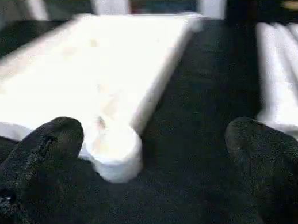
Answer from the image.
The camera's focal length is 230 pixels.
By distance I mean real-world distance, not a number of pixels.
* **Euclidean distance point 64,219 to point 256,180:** 23.1 centimeters
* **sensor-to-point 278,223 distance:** 7.3 centimeters
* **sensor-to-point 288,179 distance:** 6.9 centimeters
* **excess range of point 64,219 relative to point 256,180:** 16.7 centimeters
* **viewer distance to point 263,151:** 7.7 centimeters
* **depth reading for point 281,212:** 7.2 centimeters
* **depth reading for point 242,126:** 8.9 centimeters
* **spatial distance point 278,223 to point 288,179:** 1.5 centimeters
